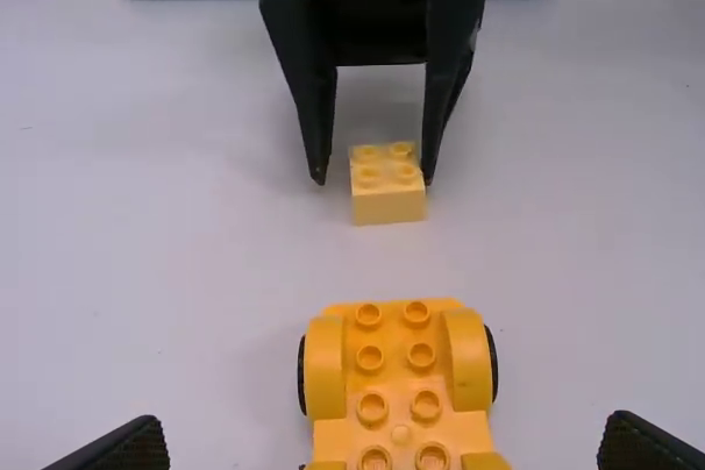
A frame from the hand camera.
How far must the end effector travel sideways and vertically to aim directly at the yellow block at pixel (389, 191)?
0.002 m right, 0.018 m up.
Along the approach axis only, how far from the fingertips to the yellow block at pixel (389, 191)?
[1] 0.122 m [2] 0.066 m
1
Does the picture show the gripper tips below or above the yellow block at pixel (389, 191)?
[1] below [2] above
1
